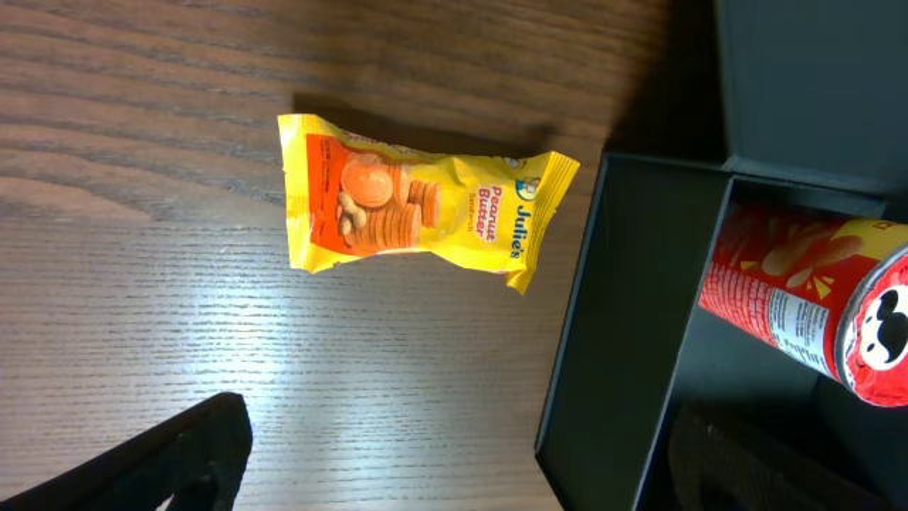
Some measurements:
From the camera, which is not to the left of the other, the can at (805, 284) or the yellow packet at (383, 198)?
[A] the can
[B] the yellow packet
[A]
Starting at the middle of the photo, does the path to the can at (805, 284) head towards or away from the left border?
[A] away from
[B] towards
[A]
